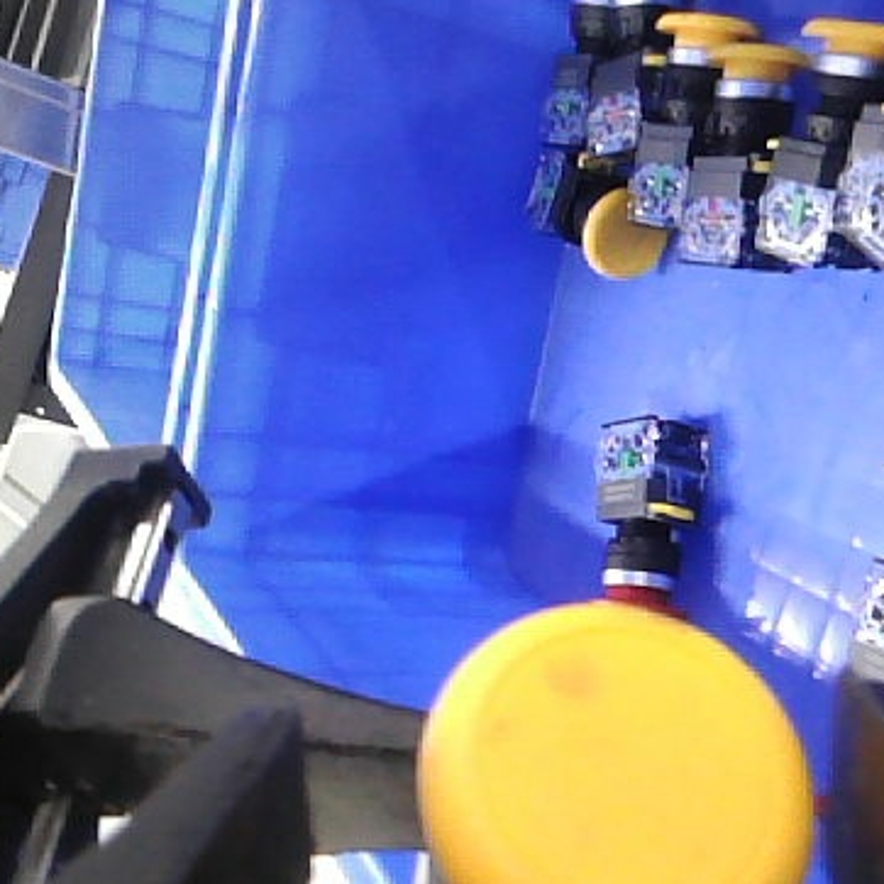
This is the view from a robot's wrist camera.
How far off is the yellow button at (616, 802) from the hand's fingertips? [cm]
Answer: 1.2 cm
